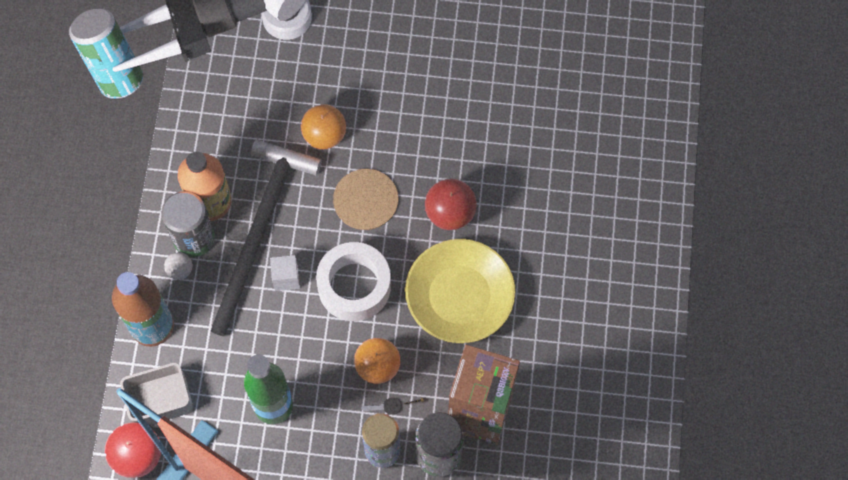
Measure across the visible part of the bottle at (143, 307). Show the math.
True size: about 6.6 cm
Opposite edges: (122, 320), (161, 297)
Apparent size = sqrt((161 - 122)^2 + (320 - 297)^2) = 45 px
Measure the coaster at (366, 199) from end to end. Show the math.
True size: about 10.2 cm
Opposite edges: (333, 199), (397, 199)
Apparent size = 397 - 333 = 64 px
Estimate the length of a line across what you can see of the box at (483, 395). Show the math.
True size: about 8.1 cm
Opposite edges: (453, 386), (509, 403)
Apparent size = sqrt((509 - 453)^2 + (403 - 386)^2) = 59 px
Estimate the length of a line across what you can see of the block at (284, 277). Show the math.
True size: about 5.2 cm
Opposite edges: (283, 257), (286, 289)
Apparent size = sqrt((286 - 283)^2 + (289 - 257)^2) = 32 px
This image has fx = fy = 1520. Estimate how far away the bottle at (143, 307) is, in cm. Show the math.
Distance from the camera = focal length * true size / apparent size = 1520 * 6.6 / 45 = 222.9 cm
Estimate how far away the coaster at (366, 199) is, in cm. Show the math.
Distance from the camera = focal length * true size / apparent size = 1520 * 10.2 / 64 = 242.2 cm
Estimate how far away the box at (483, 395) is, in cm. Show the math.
Distance from the camera = focal length * true size / apparent size = 1520 * 8.1 / 59 = 208.7 cm
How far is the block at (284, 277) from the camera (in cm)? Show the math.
Distance from the camera = focal length * true size / apparent size = 1520 * 5.2 / 32 = 247.0 cm
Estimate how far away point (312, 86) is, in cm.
249.0
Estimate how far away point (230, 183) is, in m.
2.43
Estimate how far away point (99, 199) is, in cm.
322.8
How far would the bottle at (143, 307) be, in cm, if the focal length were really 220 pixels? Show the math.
Distance from the camera = focal length * true size / apparent size = 220 * 6.6 / 45 = 32.3 cm
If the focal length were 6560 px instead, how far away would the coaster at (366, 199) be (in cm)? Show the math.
Distance from the camera = focal length * true size / apparent size = 6560 * 10.2 / 64 = 1045.5 cm
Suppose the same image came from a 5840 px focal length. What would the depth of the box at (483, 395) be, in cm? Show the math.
Distance from the camera = focal length * true size / apparent size = 5840 * 8.1 / 59 = 801.8 cm
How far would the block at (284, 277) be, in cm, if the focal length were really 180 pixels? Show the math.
Distance from the camera = focal length * true size / apparent size = 180 * 5.2 / 32 = 29.2 cm
